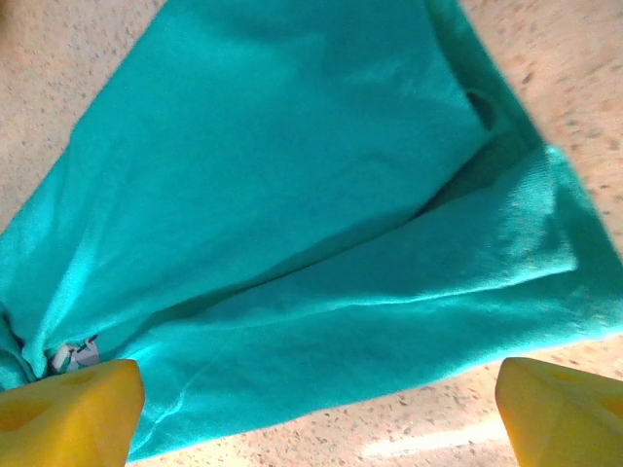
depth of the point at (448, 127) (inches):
5.1
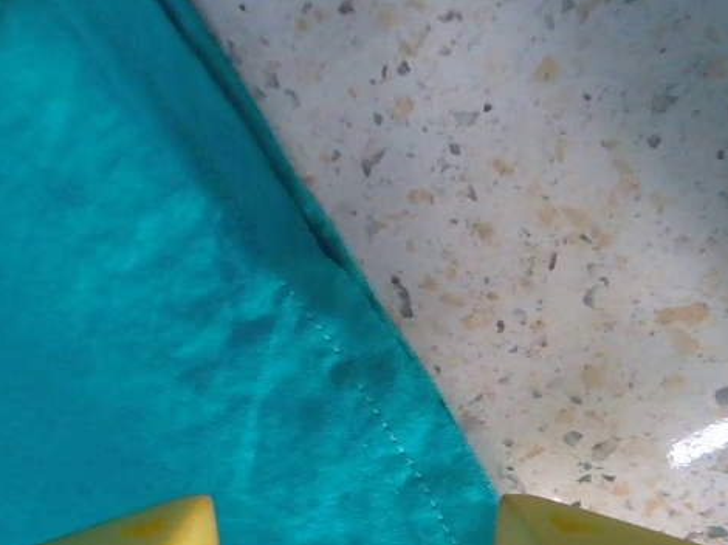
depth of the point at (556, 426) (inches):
4.1
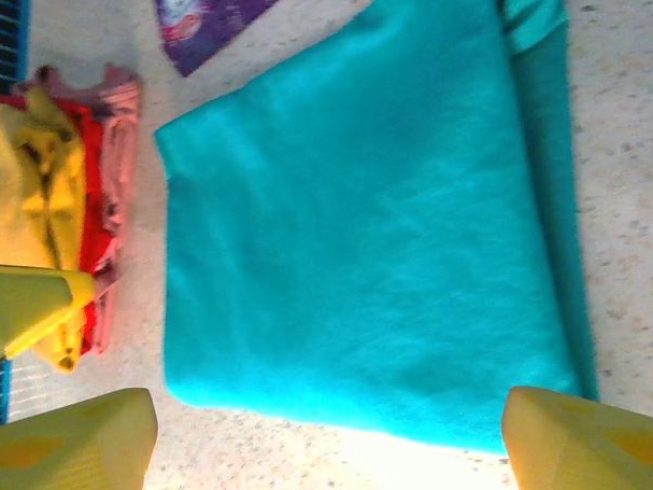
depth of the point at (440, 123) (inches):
6.3
